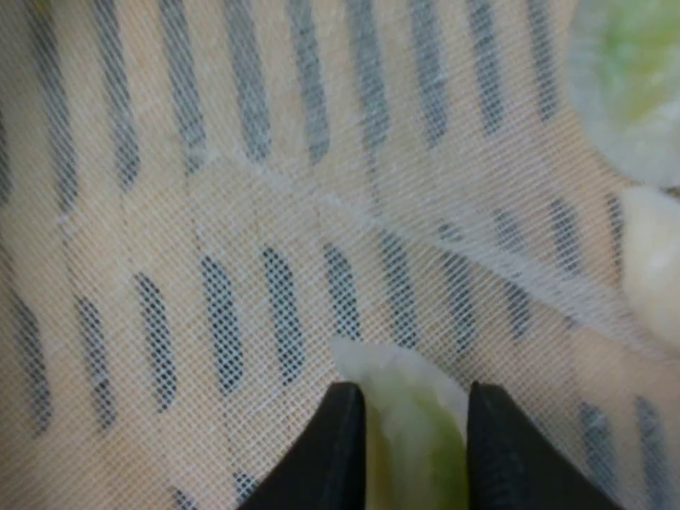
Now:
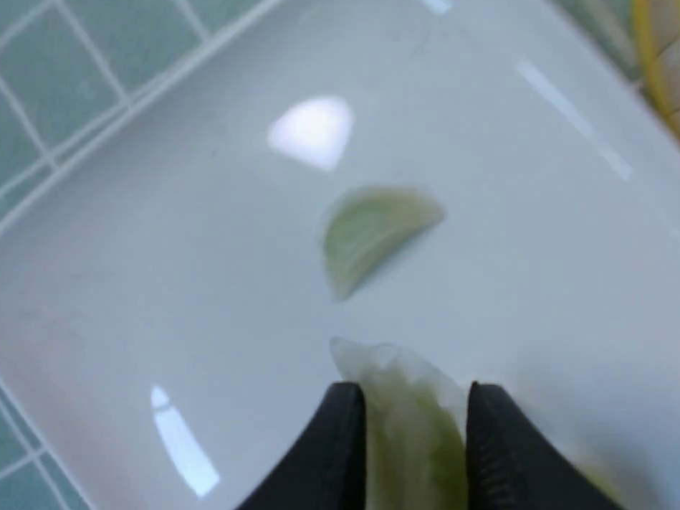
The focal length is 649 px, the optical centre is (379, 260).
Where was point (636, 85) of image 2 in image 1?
out of view
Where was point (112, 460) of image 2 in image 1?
out of view
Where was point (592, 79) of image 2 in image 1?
out of view
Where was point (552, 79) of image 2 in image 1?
out of view
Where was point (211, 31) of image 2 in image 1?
out of view
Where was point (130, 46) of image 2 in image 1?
out of view
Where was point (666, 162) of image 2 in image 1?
out of view
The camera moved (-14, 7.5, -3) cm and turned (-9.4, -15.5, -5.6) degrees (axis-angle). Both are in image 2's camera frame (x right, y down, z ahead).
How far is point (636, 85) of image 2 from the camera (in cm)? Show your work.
In image 1: out of view, so can't triangulate
Estimated depth ≈ 19.6 cm
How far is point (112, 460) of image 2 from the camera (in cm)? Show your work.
In image 1: out of view, so can't triangulate
Estimated depth ≈ 23.9 cm
